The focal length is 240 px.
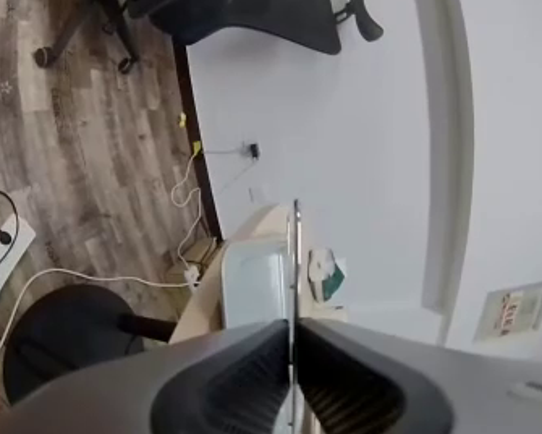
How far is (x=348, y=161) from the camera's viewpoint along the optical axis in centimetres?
114.3

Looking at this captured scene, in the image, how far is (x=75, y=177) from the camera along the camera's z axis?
0.716 metres

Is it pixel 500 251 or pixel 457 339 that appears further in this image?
pixel 457 339

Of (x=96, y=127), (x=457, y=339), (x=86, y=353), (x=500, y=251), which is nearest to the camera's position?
(x=86, y=353)

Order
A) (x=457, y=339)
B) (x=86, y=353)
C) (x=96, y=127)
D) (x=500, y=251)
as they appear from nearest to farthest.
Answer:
(x=86, y=353)
(x=96, y=127)
(x=500, y=251)
(x=457, y=339)

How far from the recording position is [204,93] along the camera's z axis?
1.198 metres

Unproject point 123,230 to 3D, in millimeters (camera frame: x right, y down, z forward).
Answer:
(-599, 59, 920)

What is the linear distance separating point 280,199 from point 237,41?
0.857m

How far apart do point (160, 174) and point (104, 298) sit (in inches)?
24.41

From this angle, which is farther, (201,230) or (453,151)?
(201,230)

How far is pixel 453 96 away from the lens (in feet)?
2.958

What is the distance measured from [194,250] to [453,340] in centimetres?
167.3

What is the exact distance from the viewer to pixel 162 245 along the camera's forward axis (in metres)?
1.134

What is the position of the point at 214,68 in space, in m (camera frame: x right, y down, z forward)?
(-0.302, -0.768, 1.137)

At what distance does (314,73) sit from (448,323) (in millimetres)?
1577

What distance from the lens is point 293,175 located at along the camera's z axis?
123.8 cm

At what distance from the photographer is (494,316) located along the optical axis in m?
1.099

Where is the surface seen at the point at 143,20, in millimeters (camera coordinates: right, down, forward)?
(-639, -952, 922)

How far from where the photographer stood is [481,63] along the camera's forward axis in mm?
716

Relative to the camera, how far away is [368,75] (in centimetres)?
97.9

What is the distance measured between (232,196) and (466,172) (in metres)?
1.215

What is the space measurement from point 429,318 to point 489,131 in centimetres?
110.8

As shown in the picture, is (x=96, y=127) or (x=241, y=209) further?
(x=241, y=209)
